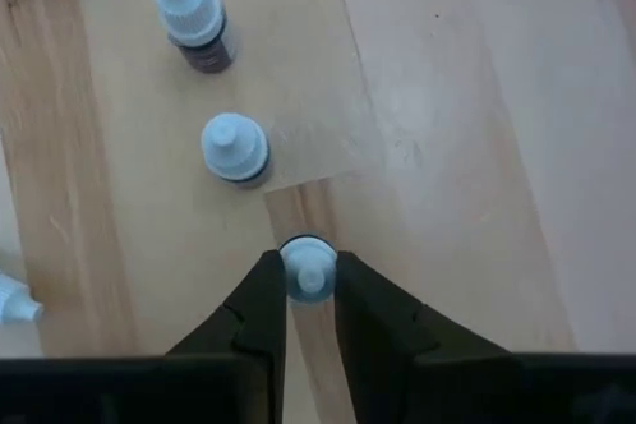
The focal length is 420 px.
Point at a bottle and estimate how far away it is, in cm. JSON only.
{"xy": [188, 3], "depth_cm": 10.7}
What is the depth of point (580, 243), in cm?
13.5
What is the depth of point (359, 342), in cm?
7.9
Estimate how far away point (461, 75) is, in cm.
14.1
